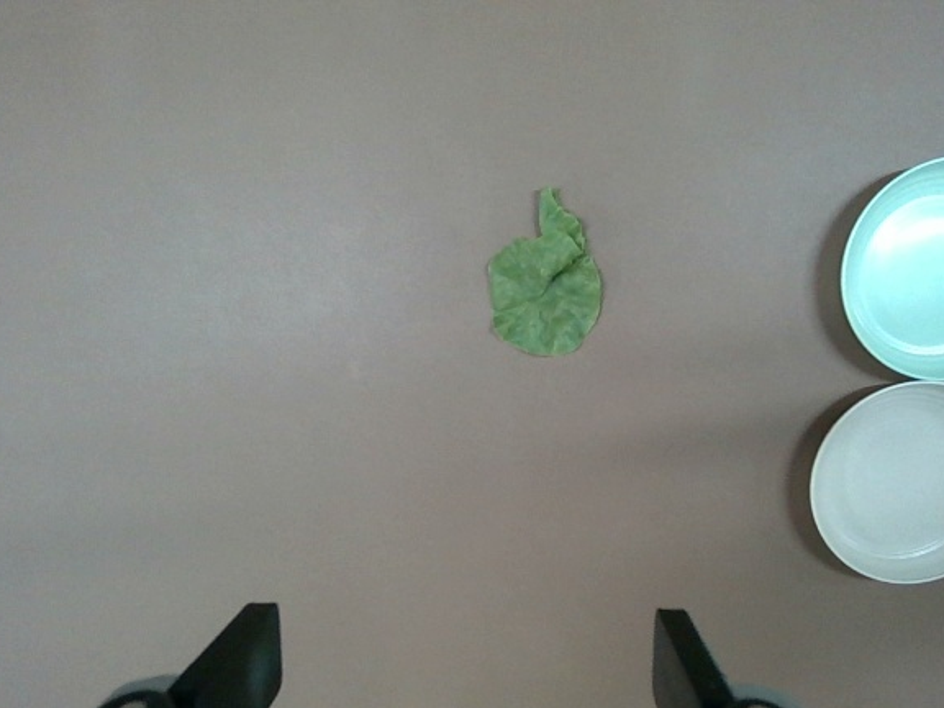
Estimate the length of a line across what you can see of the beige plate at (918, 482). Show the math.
Physical size: about 19.6 cm
Edges: (916, 382), (916, 582)
Apparent size = 582 - 382 = 200 px
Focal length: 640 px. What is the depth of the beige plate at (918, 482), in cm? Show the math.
Distance from the camera = focal length * physical size / apparent size = 640 * 19.6 / 200 = 62.7 cm
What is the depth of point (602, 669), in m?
0.65
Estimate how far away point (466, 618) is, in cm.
64.6
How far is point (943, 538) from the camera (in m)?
0.62
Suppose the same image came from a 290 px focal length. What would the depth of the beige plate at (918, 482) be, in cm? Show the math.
Distance from the camera = focal length * physical size / apparent size = 290 * 19.6 / 200 = 28.4 cm
